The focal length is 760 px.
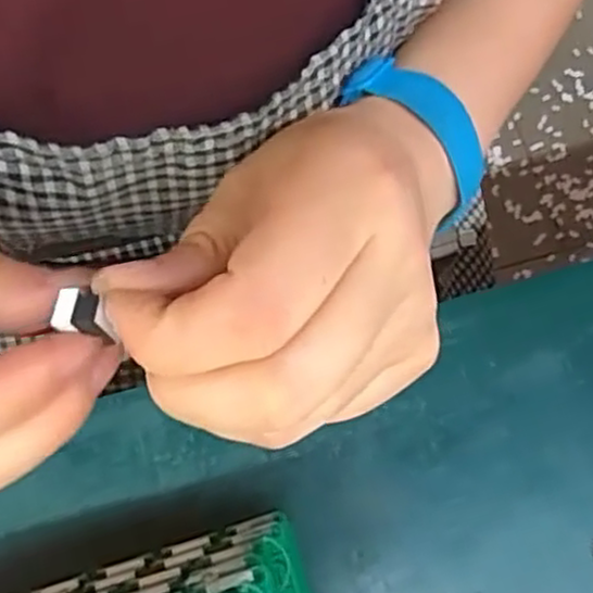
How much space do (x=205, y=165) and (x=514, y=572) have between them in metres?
0.173

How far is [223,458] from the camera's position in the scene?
0.280 m

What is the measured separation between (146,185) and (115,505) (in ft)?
0.386

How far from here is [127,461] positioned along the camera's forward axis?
11.08 inches

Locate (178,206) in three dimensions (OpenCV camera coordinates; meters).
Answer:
(-0.037, -0.029, 0.244)

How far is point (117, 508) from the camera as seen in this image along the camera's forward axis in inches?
10.91

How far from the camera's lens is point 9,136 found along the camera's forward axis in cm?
19.8

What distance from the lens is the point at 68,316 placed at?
0.161m

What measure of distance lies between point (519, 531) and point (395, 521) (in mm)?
44

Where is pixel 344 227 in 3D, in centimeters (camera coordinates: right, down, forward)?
(1.0, -1.4, 15.6)

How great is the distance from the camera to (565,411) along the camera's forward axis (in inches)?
10.97

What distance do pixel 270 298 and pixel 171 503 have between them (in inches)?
6.11

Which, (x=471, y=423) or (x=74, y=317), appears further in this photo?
(x=471, y=423)

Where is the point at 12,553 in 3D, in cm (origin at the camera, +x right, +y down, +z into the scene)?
(-9.6, 8.7, 27.6)

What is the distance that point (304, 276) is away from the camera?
5.86 inches

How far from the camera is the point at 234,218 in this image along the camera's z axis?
0.179m

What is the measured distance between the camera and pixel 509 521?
0.271 metres

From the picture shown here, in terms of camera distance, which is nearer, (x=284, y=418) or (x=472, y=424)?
(x=284, y=418)

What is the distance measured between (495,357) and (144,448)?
131 mm

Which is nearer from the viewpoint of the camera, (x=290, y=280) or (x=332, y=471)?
(x=290, y=280)
